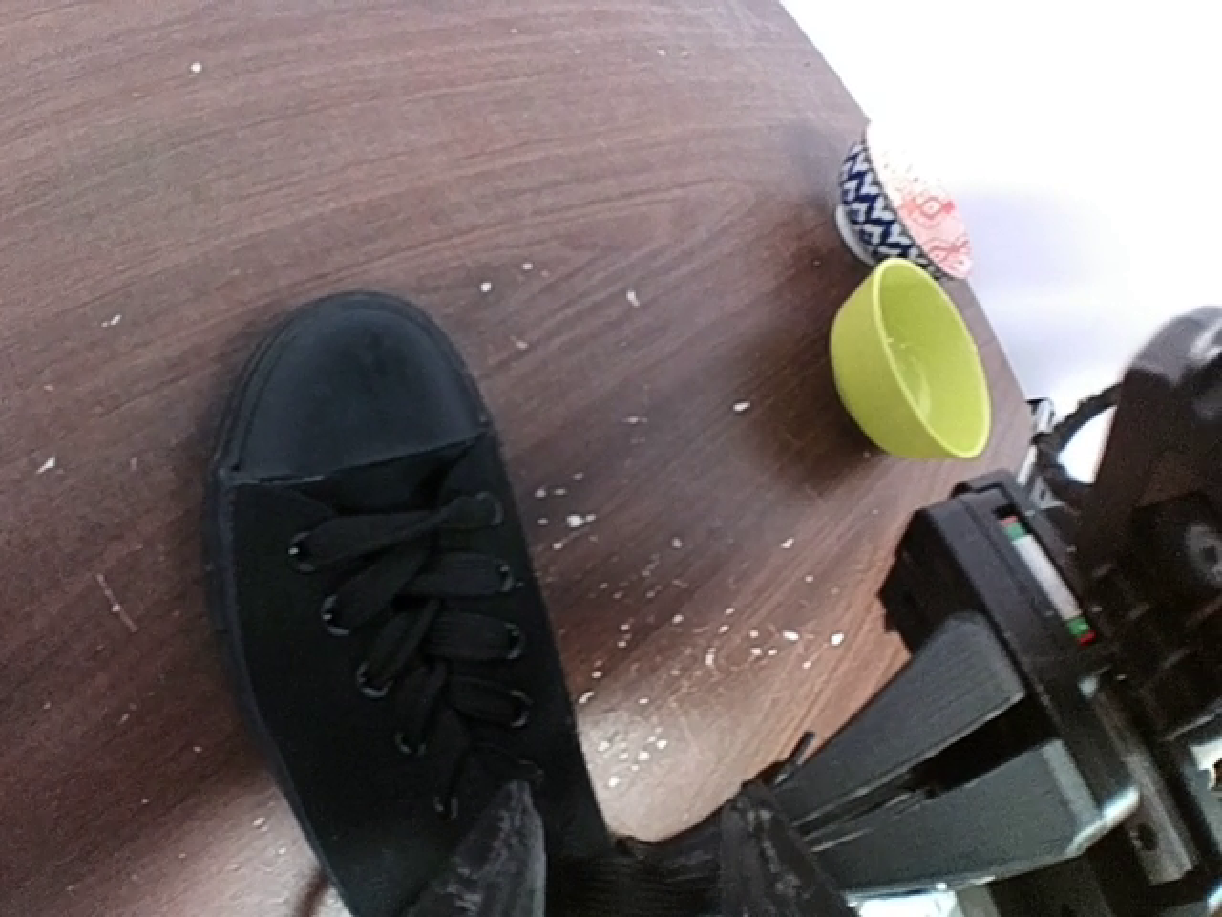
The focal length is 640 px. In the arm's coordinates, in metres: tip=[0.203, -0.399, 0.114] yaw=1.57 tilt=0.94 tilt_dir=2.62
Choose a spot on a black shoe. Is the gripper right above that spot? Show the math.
Black shoe: at (379, 612)
Going straight down, the gripper lands at: (438, 756)
Offset right in the image ≈ -0.030 m
Offset up in the image ≈ 0.036 m
Image right, in the arm's axes = (cos(yaw), sin(yaw)) = (cos(1.57), sin(1.57)) = (0.001, 1.000)
Image up, in the arm's axes = (-sin(yaw), cos(yaw)) = (-1.000, 0.001)
Move = offset right × image right + offset up × image up = -0.030 × (0.001, 1.000) + 0.036 × (-1.000, 0.001) = (-0.036, -0.030) m
New position = tip + move = (0.203, -0.399) + (-0.036, -0.030) = (0.167, -0.429) m
Distance to move = √((-0.036)² + (-0.030)²) = 0.047 m
Lined up (within 0.02 m)? 0.047 ≥ 0.02, so no
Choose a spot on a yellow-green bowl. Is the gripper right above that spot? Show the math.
Yellow-green bowl: at (888, 381)
Going straight down, the gripper lands at: (438, 756)
Offset right in the image ≈ 0.178 m
Offset up in the image ≈ 0.157 m
Image right, in the arm's axes = (cos(yaw), sin(yaw)) = (cos(1.57), sin(1.57)) = (0.001, 1.000)
Image up, in the arm's axes = (-sin(yaw), cos(yaw)) = (-1.000, 0.001)
Move = offset right × image right + offset up × image up = 0.178 × (0.001, 1.000) + 0.157 × (-1.000, 0.001) = (-0.157, 0.178) m
New position = tip + move = (0.203, -0.399) + (-0.157, 0.178) = (0.046, -0.221) m
Distance to move = √((-0.157)² + 0.178²) = 0.237 m
Lined up (within 0.02 m)? 0.237 ≥ 0.02, so no
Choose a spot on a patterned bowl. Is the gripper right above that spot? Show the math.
Patterned bowl: at (892, 214)
Going straight down, the gripper lands at: (438, 756)
Offset right in the image ≈ 0.205 m
Offset up in the image ≈ 0.270 m
Image right, in the arm's axes = (cos(yaw), sin(yaw)) = (cos(1.57), sin(1.57)) = (0.001, 1.000)
Image up, in the arm's axes = (-sin(yaw), cos(yaw)) = (-1.000, 0.001)
Move = offset right × image right + offset up × image up = 0.205 × (0.001, 1.000) + 0.270 × (-1.000, 0.001) = (-0.270, 0.205) m
New position = tip + move = (0.203, -0.399) + (-0.270, 0.205) = (-0.067, -0.194) m
Distance to move = √((-0.270)² + 0.205²) = 0.339 m
Lined up (within 0.02 m)? 0.339 ≥ 0.02, so no
